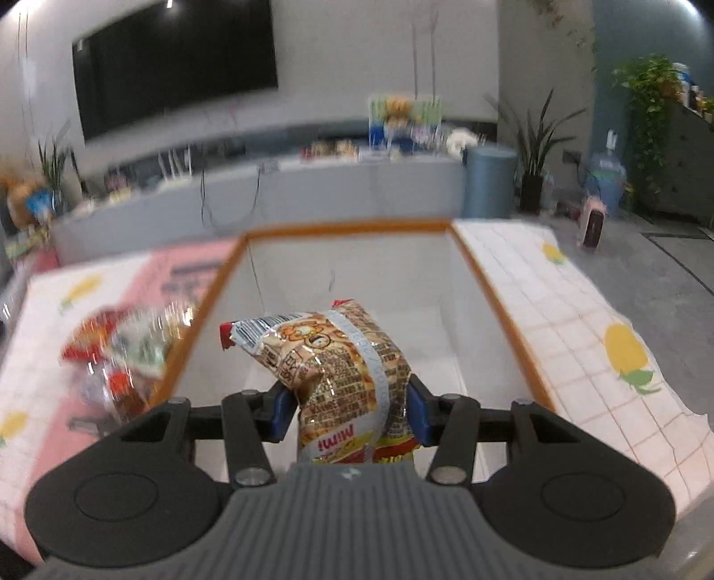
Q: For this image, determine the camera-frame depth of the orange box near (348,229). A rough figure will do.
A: The orange box near (348,229) sits about 323 millimeters away.
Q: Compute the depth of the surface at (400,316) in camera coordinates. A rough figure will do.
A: 372 millimeters, roughly.
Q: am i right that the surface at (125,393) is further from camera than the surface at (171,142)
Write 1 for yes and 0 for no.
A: 0
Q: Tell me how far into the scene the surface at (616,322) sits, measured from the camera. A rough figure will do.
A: About 331 millimeters from the camera.
